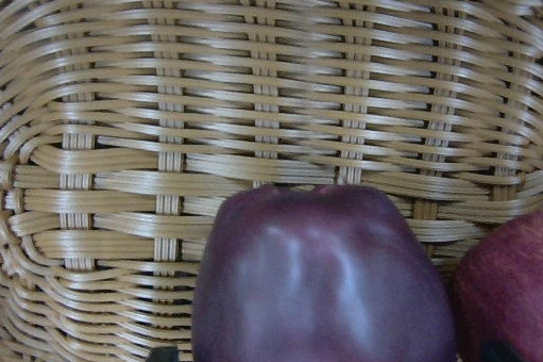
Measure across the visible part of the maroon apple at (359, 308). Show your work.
Actual size: about 7.3 cm
Opposite edges: (193, 308), (450, 308)
Apparent size = 450 - 193 = 257 px
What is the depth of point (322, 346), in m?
0.123
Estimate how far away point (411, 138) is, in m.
0.180
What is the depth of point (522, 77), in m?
0.178
